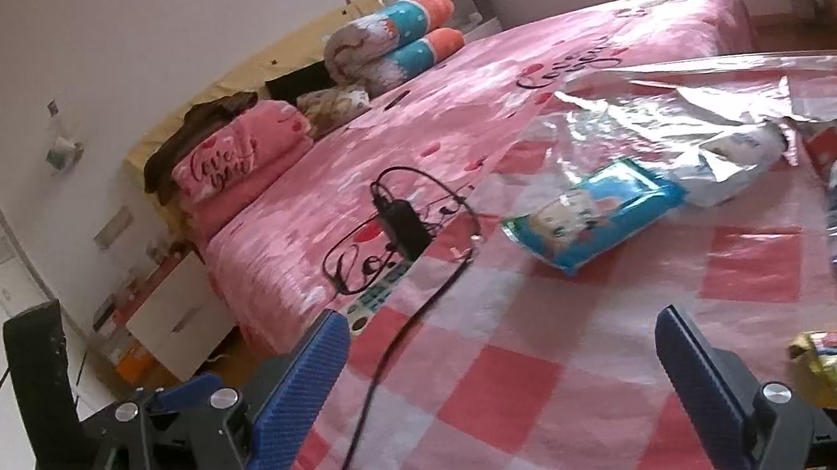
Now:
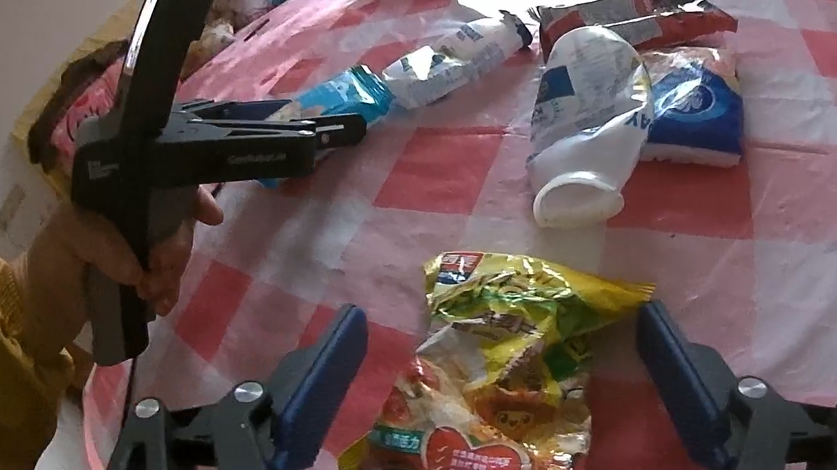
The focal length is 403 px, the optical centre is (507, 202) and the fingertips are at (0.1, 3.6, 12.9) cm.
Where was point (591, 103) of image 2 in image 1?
out of view
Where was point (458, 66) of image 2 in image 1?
[745, 170]
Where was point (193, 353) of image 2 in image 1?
[485, 446]
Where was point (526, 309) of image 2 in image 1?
out of view
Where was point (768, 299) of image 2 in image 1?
out of view
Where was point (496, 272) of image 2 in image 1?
out of view
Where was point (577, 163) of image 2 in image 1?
out of view
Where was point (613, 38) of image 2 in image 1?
out of view
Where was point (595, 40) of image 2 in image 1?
out of view
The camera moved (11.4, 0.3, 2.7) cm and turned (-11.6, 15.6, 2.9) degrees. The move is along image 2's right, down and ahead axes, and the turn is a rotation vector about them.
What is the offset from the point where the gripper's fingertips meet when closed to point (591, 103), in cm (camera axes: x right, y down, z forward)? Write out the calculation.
Same point in image 1: out of view, so can't triangulate
Depth by eye ≈ 16.0 cm
Right of the camera ≈ 3.5 cm
Down from the camera ≈ -4.1 cm
From the fingertips = (right, down, depth) − fingertips = (3.5, -4.1, 16.0) − (0.1, 3.6, 12.9) = (3.4, -7.7, 3.1) cm
Is that point where the fingertips would close? no
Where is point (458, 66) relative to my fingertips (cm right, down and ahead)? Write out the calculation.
Same point in image 1: (745, 170)
Lens distortion: too large to triangulate
Depth by eye ≈ 22.4 cm
Right of the camera ≈ -2.9 cm
Down from the camera ≈ -8.0 cm
From the fingertips = (right, down, depth) − fingertips = (-2.9, -8.0, 22.4) − (0.1, 3.6, 12.9) = (-3.0, -11.6, 9.5) cm
Is that point where the fingertips would close? no
